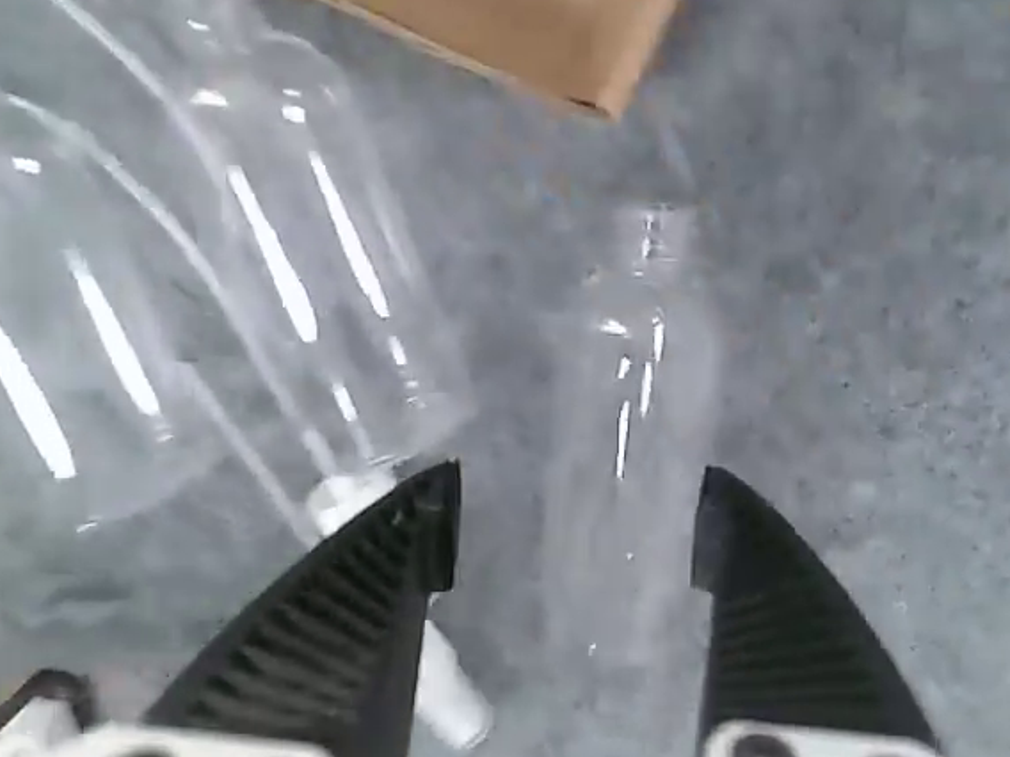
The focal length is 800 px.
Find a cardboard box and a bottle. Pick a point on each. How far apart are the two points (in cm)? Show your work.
Cardboard box: at (564, 16), depth ≈ 19.3 cm
Bottle: at (635, 382), depth ≈ 22.3 cm
Gap across the image ≈ 9.1 cm
Depth gap = 22.3 - 19.3 = 3.0 cm
Straight-line distance = √(gap across the image² + depth gap²) = √(9.1² + 3.0²) = 9.6 cm
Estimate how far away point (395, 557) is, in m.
0.11
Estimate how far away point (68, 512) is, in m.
0.22
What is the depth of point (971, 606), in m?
0.25
